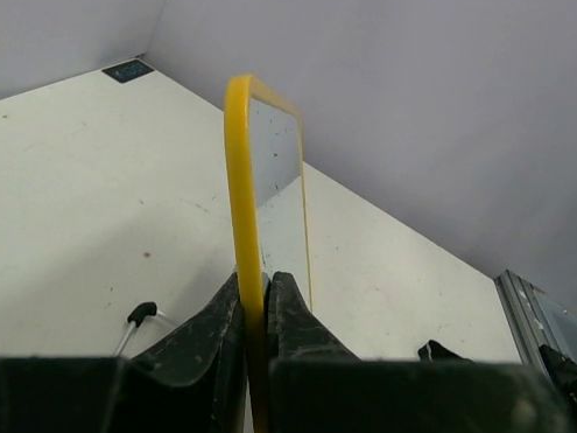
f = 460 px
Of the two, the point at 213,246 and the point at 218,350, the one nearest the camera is the point at 218,350.
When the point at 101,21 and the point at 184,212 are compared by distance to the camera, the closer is the point at 184,212.
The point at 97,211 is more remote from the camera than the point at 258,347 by 29.6 cm.
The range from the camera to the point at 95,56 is 60.9 cm.
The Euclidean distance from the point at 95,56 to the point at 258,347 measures 60.7 cm.
